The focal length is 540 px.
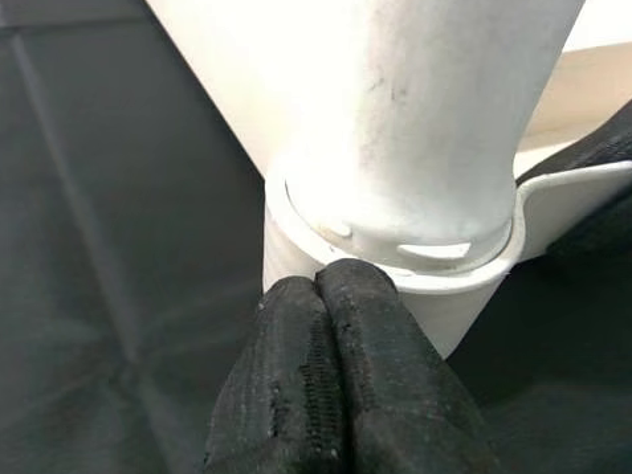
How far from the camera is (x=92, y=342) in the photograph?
17.6 centimetres

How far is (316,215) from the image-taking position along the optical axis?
0.11 metres

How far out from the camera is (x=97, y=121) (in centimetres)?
25.3

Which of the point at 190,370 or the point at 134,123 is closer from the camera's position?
the point at 190,370

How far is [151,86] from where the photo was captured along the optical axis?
275 millimetres

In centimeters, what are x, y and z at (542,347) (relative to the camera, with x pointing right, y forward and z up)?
(8.1, 19.8, -4.0)

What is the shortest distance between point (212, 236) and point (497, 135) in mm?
141

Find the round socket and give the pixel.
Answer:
(383, 258)

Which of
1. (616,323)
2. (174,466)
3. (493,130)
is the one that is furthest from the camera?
(616,323)

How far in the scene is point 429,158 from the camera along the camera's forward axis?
0.10 meters

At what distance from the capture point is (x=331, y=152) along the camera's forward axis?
0.10 meters

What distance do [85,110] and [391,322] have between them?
0.23m

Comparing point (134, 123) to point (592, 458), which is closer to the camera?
point (592, 458)

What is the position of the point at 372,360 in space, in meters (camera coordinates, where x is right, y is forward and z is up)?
(0.007, 0.066, -0.015)

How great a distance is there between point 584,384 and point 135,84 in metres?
0.24

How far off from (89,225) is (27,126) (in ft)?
0.25

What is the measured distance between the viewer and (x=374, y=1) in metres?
0.08

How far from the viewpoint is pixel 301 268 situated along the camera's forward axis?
0.12 metres
